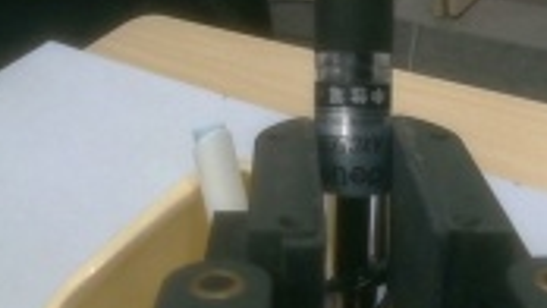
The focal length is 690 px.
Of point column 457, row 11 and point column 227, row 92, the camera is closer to point column 227, row 92.
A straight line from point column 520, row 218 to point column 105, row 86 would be 29.9 centimeters long.
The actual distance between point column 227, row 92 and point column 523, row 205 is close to 23.1 centimeters.
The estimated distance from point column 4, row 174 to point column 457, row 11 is 159.3 centimeters.
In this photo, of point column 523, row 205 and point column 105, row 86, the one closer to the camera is point column 523, row 205.
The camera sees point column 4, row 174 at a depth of 42.8 centimeters.
